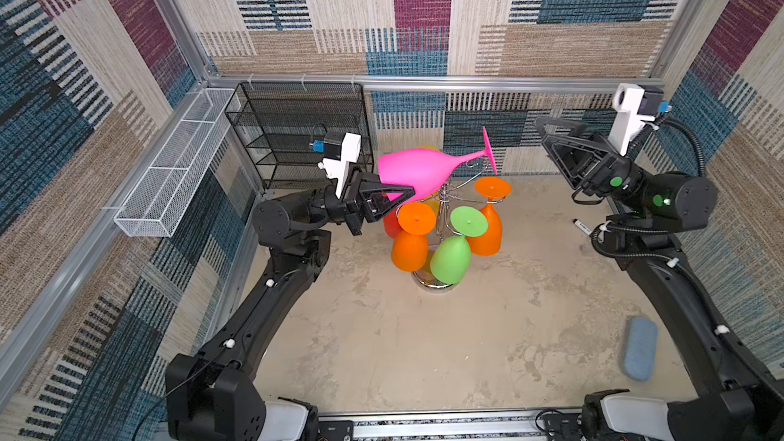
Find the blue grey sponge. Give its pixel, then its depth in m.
(636, 361), 0.833 m
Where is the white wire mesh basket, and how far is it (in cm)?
(155, 207), 71.3 cm
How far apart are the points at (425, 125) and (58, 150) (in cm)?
82.5
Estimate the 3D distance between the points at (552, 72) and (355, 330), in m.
0.866
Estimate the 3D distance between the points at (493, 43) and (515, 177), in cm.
49.2
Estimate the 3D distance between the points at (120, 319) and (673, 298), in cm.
93.1
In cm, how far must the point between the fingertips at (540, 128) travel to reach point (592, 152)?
7.8
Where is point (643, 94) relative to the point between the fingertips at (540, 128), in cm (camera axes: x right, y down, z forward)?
10.8, -2.9, -5.5
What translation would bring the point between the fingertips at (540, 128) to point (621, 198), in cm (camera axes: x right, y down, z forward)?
12.2, 9.6, 1.8
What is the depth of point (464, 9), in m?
0.844
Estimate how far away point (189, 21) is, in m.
0.851
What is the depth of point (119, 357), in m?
0.681
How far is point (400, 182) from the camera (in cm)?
52.7
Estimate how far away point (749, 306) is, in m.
0.728
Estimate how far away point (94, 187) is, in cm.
63.0
